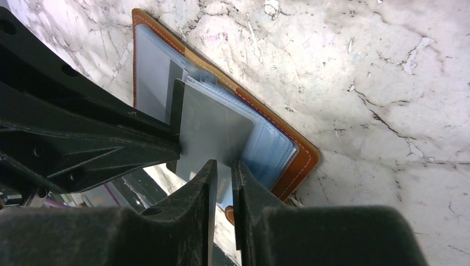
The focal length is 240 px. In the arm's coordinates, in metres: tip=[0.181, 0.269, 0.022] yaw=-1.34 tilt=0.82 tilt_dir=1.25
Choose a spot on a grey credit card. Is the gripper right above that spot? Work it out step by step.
Grey credit card: at (211, 129)
Where the gripper would land: (228, 162)
Offset right in the image ≈ -0.013 m
Offset up in the image ≈ 0.019 m
Image right, in the arm's axes = (cos(yaw), sin(yaw)) = (cos(-1.34), sin(-1.34)) = (0.229, -0.973)
Image up, in the arm's axes = (-sin(yaw), cos(yaw)) = (0.973, 0.229)
Move = offset right · image right + offset up · image up = -0.013 · (0.229, -0.973) + 0.019 · (0.973, 0.229) = (0.016, 0.017) m
Goal = tip + move = (0.181, 0.269) + (0.016, 0.017) = (0.197, 0.286) m
Distance to move = √(0.016² + 0.017²) = 0.023 m
Lined up (within 0.02 m)? 0.023 ≥ 0.02, so no
